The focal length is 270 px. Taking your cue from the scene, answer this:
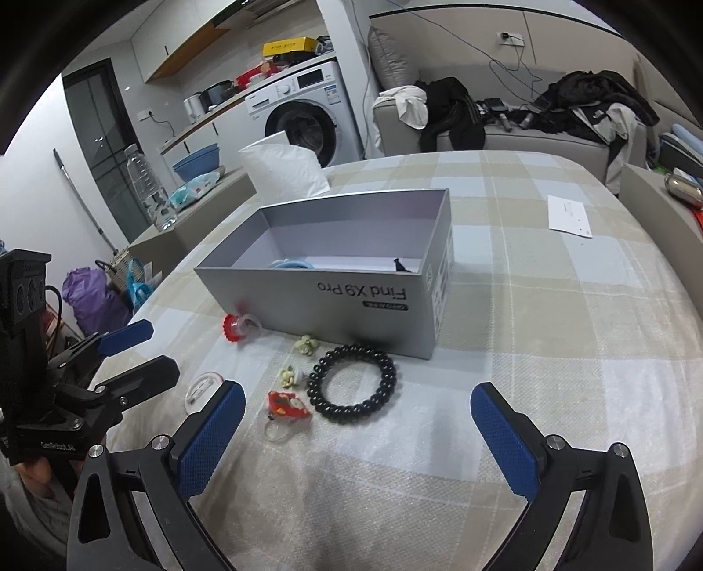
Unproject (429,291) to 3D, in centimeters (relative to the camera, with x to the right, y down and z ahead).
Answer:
(3.3, -0.6, 12.5)

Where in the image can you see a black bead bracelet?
(352, 382)

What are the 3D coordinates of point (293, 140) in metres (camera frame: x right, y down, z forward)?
(-0.389, -0.969, 1.349)

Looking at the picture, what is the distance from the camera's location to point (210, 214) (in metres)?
0.499

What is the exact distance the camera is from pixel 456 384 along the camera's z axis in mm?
138

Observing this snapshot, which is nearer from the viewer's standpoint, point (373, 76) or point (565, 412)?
point (565, 412)

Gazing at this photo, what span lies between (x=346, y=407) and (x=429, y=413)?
45mm

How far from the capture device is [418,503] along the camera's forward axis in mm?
98

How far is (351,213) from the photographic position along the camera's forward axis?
0.700ft

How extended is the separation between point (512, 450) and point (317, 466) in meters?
0.098

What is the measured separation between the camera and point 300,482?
0.117m

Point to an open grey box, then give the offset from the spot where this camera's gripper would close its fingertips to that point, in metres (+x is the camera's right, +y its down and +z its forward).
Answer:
(334,303), offset (-0.015, -0.037, 0.018)

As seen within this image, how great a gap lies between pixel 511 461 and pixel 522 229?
0.224m

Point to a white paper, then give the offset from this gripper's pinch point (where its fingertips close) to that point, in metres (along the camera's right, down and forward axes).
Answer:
(569,218), offset (0.222, -0.129, 0.084)

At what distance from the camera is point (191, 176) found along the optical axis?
0.628 m

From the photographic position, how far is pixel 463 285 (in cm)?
18.8

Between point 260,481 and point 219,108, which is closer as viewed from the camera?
point 260,481

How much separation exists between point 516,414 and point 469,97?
1.503 meters

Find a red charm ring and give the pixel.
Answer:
[288, 406]

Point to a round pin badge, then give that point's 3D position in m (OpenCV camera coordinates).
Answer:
(200,389), at (-0.125, 0.066, 0.179)

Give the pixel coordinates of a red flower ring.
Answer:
(237, 327)

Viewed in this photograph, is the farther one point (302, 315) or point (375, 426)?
point (302, 315)

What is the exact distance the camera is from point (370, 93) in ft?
3.483
